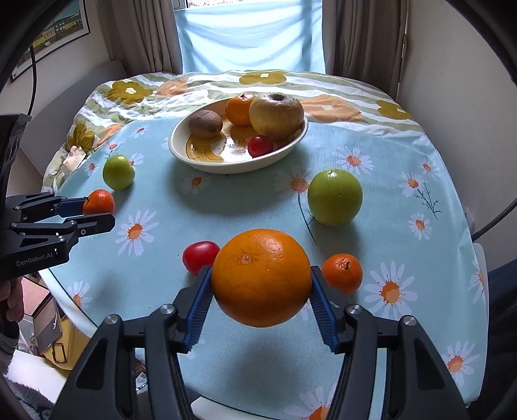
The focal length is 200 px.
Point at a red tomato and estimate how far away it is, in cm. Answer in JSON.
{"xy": [199, 257], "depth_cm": 15.9}
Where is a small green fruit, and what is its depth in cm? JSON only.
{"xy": [118, 172], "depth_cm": 21.8}
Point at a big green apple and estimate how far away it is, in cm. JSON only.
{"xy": [334, 196], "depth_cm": 15.9}
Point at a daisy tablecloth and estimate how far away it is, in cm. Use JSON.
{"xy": [226, 207], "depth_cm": 21.5}
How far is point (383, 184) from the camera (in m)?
0.219
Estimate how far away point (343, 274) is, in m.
0.136
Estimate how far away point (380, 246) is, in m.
0.175
